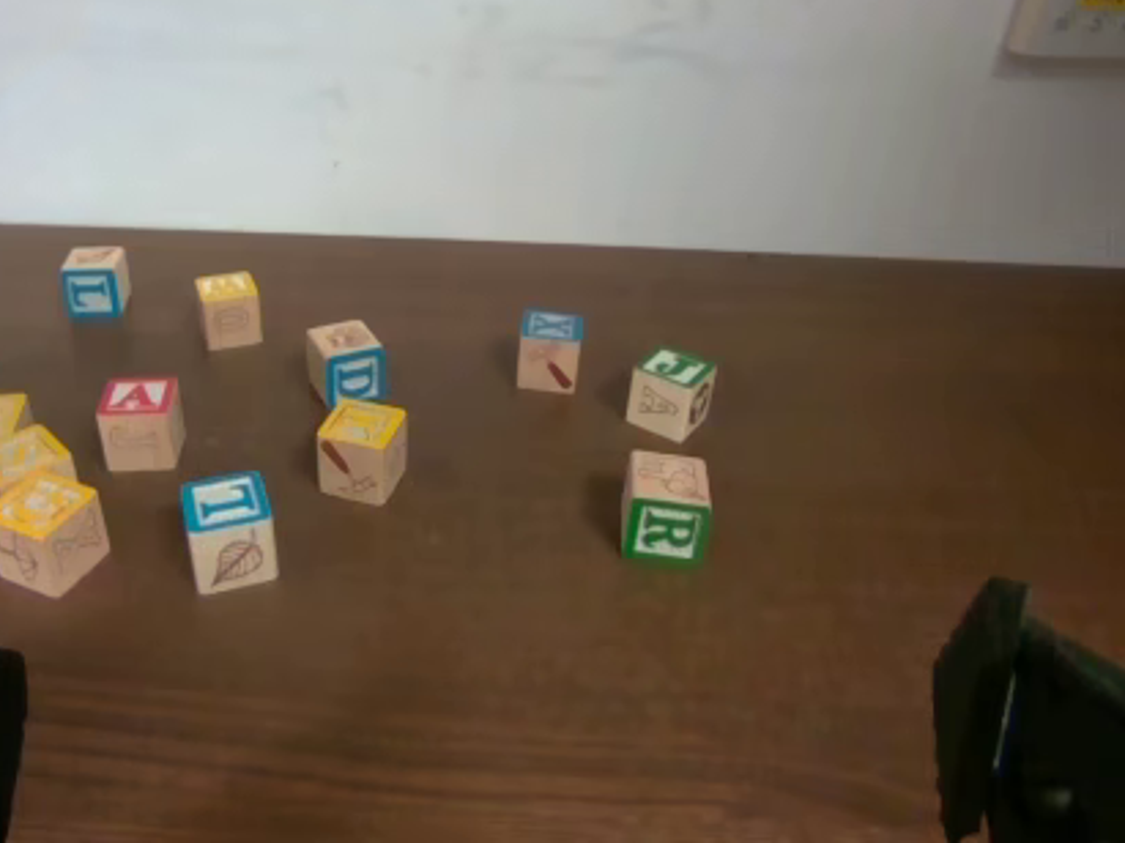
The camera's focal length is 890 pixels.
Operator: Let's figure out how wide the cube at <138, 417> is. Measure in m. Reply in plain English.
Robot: I'd say 0.034 m.
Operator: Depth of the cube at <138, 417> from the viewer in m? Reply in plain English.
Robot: Somewhere near 0.383 m.
